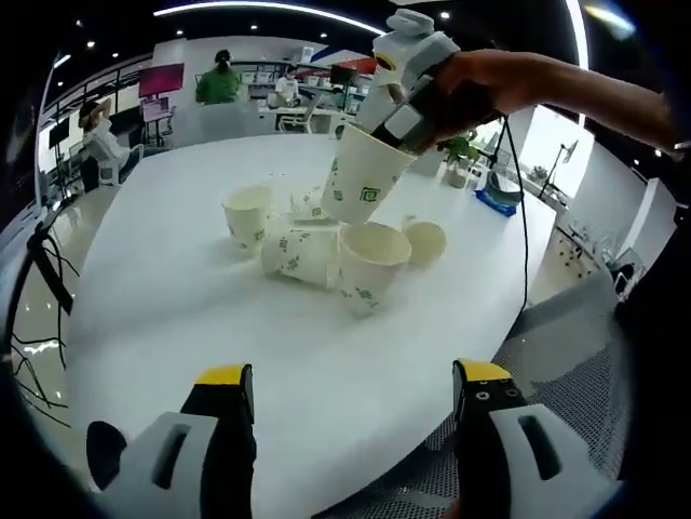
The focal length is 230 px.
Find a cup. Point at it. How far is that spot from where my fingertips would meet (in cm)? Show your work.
Where the fingertips would meet: at (347, 348), depth ≈ 12.4 cm
Cup: at (368, 167), depth ≈ 17.9 cm
Ahead = object depth - fingertip depth = 17.9 - 12.4 = 5.5 cm
Right of the fingertips ≈ 1.7 cm
Down from the fingertips ≈ -12.8 cm
Total distance = sqrt(ahead^2 + right^2 + down^2) = sqrt(5.5^2 + 1.7^2 + (-12.8)^2) = 14.0 cm
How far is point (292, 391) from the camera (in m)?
0.18
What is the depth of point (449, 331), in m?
0.27
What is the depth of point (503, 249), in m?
0.48
